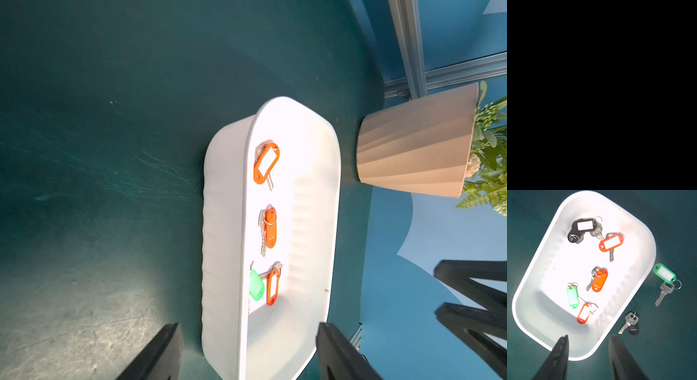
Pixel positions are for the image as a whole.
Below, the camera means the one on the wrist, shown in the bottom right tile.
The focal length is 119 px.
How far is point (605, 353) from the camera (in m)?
0.273
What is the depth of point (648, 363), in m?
0.267
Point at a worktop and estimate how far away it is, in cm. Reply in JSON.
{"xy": [692, 341], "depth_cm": 25.2}
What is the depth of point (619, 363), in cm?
7.2
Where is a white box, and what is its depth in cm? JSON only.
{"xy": [534, 279], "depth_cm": 22.6}
